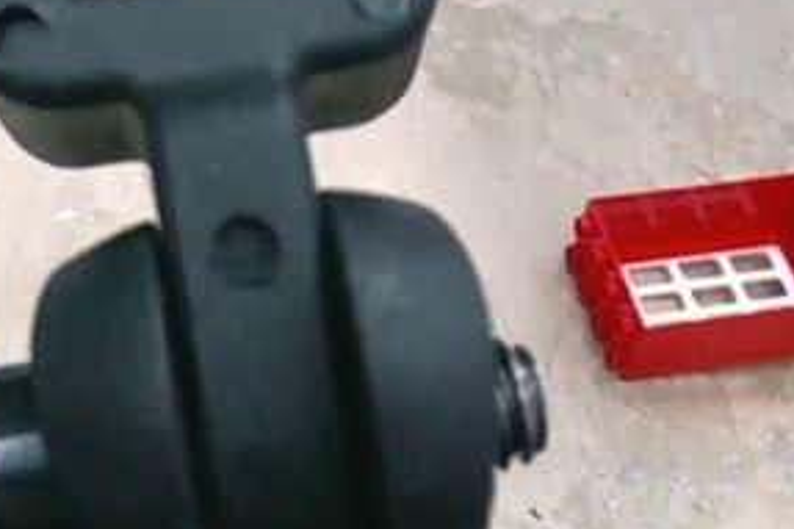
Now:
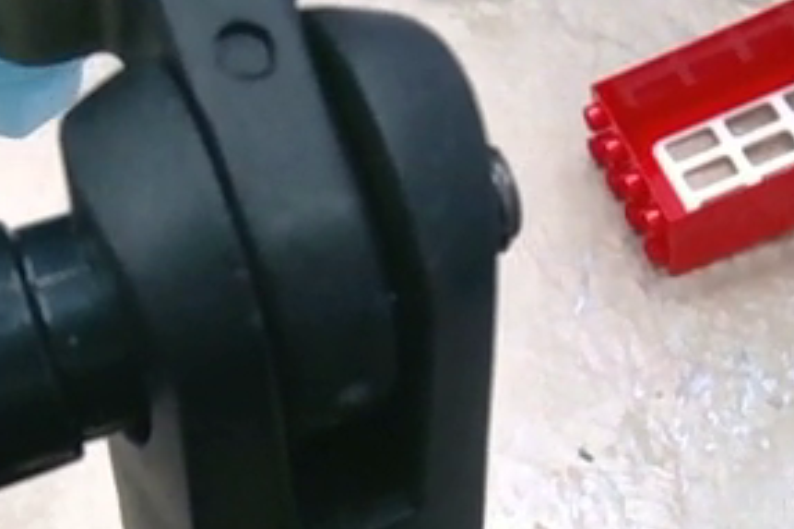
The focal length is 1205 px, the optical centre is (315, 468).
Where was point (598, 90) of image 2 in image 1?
[589, 206]
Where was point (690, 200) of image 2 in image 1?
[646, 321]
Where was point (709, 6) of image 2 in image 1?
[671, 168]
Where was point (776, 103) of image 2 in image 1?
[721, 261]
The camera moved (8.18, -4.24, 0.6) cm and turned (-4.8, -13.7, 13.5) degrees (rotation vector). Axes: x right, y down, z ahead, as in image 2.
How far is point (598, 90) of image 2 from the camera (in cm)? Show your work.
Match in image 1: (589, 206)
Lens distortion: small
Without the rotation = (589, 206) rotated by (4.8, 13.7, -13.5) degrees = (833, -28)
Disparity in x = 833 - 598 = 235 px
Pixels from centre = 833 - 315 = 518 px
Depth = (focal length * move right - pixels from centre * move ahead) / disparity = (1205 * 8.18 - 518 * 0.6) / 235 = (9856.9 - 310.8) / 235 = 9546.1 / 235 = 40.6 cm
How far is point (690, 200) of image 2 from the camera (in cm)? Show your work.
Match in image 1: (646, 321)
Lens distortion: small
Without the rotation = (646, 321) rotated by (4.8, 13.7, -13.5) degrees = (927, 79)
Disparity in x = 927 - 690 = 237 px
Pixels from centre = 927 - 315 = 612 px
Depth = (focal length * move right - pixels from centre * move ahead) / disparity = (1205 * 8.18 - 612 * 0.6) / 237 = (9856.9 - 367.2) / 237 = 9489.7 / 237 = 40.0 cm
